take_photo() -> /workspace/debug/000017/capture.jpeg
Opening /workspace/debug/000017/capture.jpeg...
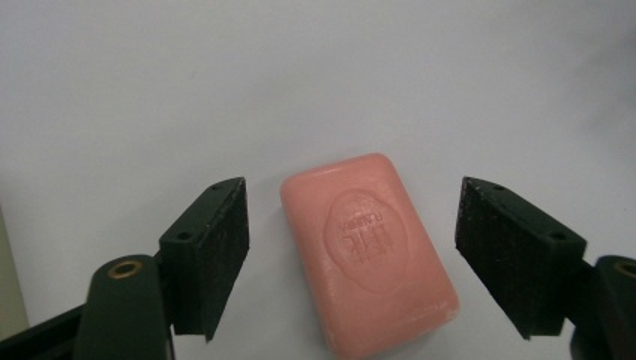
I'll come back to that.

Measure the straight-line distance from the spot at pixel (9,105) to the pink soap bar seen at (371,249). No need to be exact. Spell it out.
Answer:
eight inches
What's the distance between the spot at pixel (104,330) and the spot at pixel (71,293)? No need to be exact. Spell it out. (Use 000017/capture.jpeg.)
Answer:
five inches
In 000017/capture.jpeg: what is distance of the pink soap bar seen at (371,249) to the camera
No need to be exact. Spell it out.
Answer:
five inches
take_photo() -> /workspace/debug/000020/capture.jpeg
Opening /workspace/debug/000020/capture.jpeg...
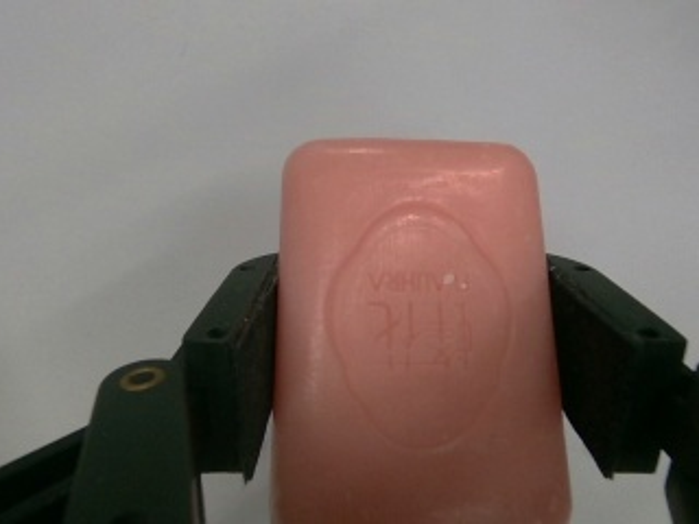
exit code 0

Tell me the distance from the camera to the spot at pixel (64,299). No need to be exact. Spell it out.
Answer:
six inches
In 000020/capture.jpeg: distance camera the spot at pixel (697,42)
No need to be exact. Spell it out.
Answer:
eight inches
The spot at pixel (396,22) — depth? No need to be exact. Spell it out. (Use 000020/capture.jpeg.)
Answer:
eight inches
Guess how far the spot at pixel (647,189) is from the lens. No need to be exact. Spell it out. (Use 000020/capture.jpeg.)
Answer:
seven inches
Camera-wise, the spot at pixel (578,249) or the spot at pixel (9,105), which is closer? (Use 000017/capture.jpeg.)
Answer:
the spot at pixel (578,249)
